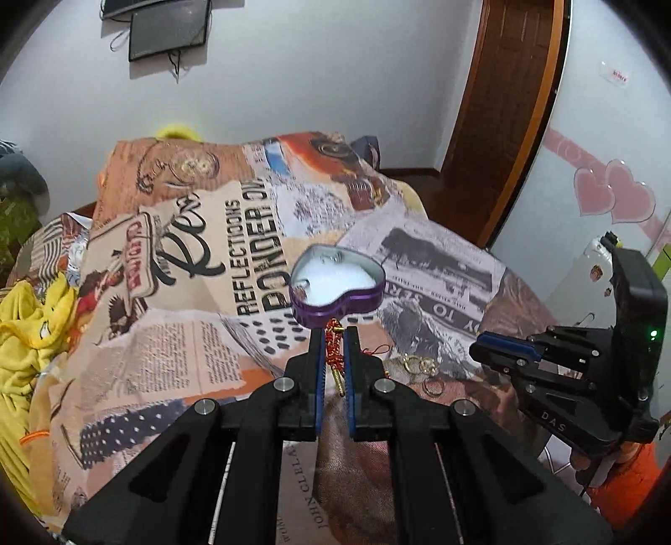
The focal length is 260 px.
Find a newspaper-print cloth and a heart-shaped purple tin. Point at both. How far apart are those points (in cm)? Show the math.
Newspaper-print cloth: at (217, 254), depth ≈ 31.0 cm
Heart-shaped purple tin: at (348, 281), depth ≈ 27.5 cm
Gap in the image plane ≈ 17.0 cm
Depth gap = 31.0 - 27.5 = 3.5 cm
Total distance = √(gap in the image plane² + depth gap²) = √(17.0² + 3.5²) = 17.4 cm
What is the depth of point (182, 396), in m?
0.150
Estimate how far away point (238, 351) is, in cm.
20.6
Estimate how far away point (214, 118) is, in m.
1.097
